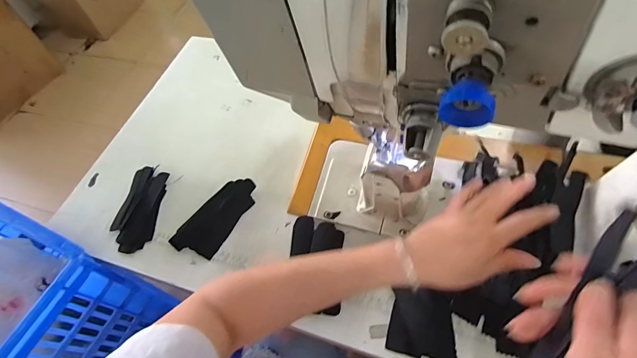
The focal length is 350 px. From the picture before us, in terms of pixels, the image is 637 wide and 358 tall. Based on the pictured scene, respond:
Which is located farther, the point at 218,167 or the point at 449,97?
the point at 218,167

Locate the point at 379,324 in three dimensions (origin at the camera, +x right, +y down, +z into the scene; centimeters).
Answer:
(7.7, 18.4, 43.9)

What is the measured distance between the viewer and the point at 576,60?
15.4 cm

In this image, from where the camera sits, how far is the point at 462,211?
39.5cm

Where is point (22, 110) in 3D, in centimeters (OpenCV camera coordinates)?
(-138.2, -31.9, 163.1)

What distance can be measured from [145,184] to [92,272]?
153 mm

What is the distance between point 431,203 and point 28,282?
2.612 ft

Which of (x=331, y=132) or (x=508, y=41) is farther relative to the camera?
(x=331, y=132)

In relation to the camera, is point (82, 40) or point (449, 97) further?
point (82, 40)

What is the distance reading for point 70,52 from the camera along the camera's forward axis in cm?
173.2

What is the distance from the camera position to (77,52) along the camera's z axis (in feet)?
5.786

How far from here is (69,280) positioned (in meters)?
0.491

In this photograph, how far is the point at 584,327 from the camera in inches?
10.00

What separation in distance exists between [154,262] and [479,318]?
1.499 feet

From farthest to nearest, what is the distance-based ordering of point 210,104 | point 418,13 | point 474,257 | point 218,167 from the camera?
point 210,104 → point 218,167 → point 474,257 → point 418,13

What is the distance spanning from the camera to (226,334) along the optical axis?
0.363 metres

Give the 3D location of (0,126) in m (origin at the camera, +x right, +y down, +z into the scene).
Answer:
(-1.454, -0.241, 1.597)

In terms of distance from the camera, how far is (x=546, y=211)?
0.367m

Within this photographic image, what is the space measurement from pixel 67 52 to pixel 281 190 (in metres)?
1.764

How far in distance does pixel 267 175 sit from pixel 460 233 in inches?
13.22

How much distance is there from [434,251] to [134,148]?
0.540 meters

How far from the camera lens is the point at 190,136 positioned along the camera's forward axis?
24.79 inches

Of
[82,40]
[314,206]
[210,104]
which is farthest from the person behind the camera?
[82,40]
